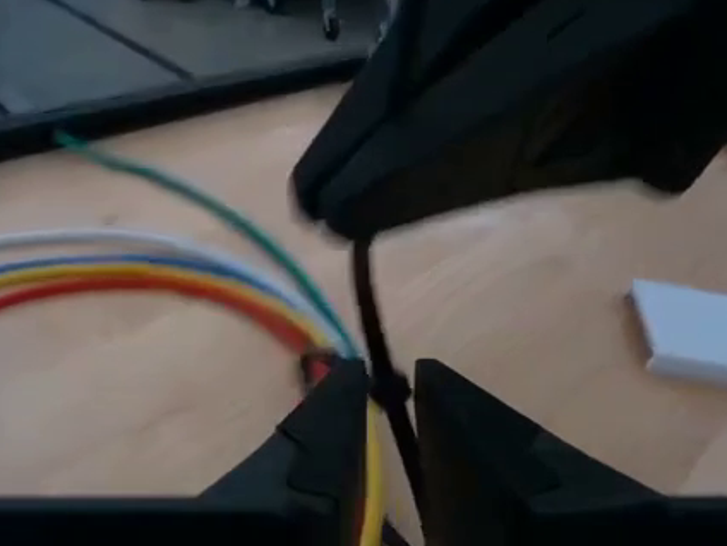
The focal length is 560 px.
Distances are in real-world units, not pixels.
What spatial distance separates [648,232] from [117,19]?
10.825 feet

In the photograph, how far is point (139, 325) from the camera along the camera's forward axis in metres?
0.215

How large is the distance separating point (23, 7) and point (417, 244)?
3.591 meters

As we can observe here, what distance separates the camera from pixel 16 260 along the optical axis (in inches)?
9.39

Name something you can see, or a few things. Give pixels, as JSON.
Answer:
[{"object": "ziptie", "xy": [369, 327]}, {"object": "cables", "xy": [86, 285]}]

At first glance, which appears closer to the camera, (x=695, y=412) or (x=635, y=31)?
(x=635, y=31)

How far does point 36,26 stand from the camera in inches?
108.40

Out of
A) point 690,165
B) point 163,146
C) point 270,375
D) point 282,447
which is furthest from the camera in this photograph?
point 163,146

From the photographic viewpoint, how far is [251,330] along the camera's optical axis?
0.220 m

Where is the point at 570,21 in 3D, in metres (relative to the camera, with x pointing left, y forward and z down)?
(-0.030, 0.083, -0.037)

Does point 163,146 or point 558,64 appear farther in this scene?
point 163,146

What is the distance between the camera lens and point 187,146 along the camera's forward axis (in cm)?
34.1

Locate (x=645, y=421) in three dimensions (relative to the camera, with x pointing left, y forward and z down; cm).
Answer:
(-10.3, 20.3, 5.4)

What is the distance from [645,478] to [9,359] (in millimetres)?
224

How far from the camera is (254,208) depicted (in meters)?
0.291

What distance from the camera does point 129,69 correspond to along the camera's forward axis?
2407 mm

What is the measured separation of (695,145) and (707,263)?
21.7 centimetres

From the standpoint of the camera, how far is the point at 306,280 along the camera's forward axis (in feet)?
0.805
